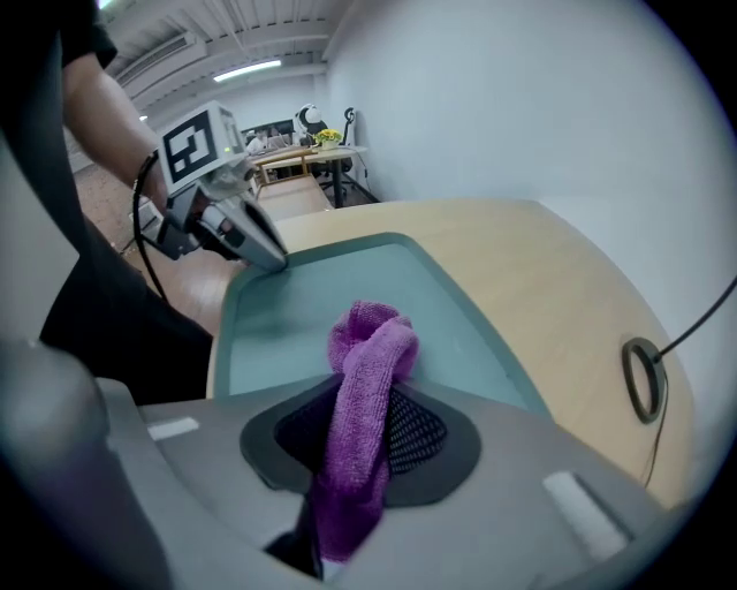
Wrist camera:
range the purple cloth at (x=366, y=379) to the point at (x=281, y=357) (centimetres): 8.8
distance from the point at (x=504, y=363) to the teal tray at (x=461, y=310) (centimetres): 6.7
the purple cloth at (x=366, y=379) depth (from camera) (centimetres): 8.6
nearer item, the teal tray at (x=461, y=310) vs the point at (x=317, y=398): point at (x=317, y=398)
the point at (x=492, y=352) camera distance (centimetres): 13.6
